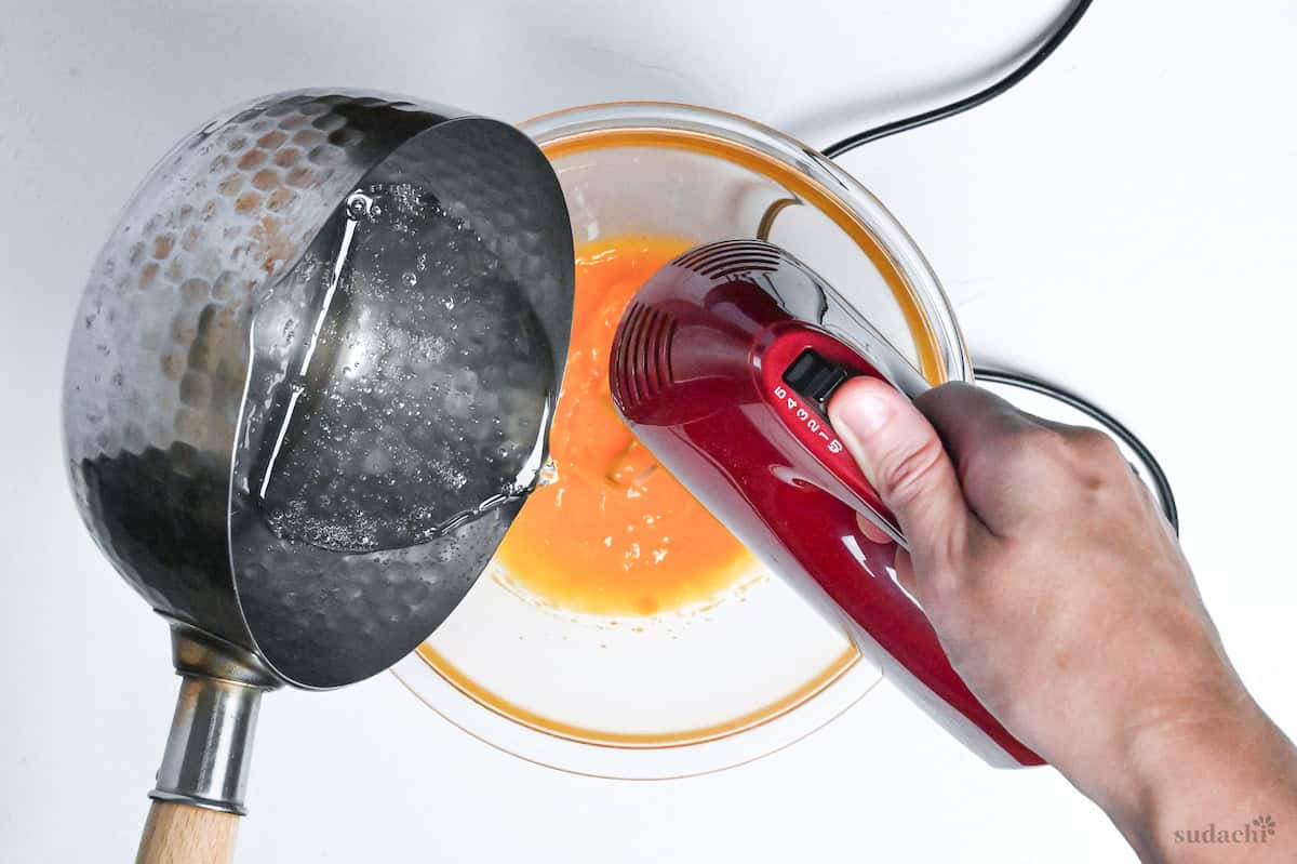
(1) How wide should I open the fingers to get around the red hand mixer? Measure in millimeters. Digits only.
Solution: 75
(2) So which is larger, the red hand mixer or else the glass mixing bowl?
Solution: glass mixing bowl
